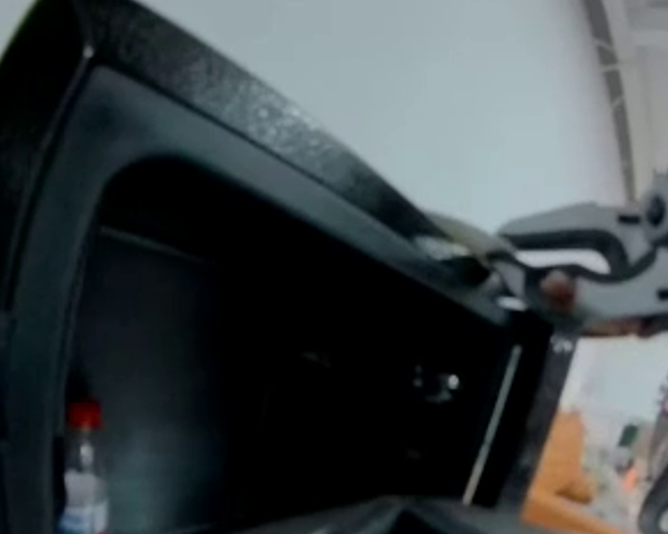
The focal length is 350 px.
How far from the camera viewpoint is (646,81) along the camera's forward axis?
151.5 cm

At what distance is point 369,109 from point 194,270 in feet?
1.486

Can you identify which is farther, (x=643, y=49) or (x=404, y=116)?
(x=643, y=49)

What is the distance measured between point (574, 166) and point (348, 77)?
135.2 centimetres

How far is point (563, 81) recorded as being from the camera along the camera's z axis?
1230mm

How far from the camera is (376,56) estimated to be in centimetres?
65.5

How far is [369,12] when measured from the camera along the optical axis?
2.067 feet

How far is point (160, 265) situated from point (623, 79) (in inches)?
99.71

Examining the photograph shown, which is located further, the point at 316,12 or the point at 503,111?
the point at 503,111

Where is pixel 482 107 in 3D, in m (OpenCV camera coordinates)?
(0.395, -0.463, 0.893)

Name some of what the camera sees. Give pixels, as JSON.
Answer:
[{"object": "red-capped bottle", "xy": [84, 489]}]

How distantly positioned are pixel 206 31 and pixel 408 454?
2.010 ft

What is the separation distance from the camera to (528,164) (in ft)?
3.598

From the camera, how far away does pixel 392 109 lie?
69.8 cm

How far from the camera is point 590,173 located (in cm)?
159.8

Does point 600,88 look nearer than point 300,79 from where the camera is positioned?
No

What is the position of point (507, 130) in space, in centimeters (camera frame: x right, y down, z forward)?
(52.2, -44.8, 98.6)

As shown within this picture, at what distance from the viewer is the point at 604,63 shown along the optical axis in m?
1.566
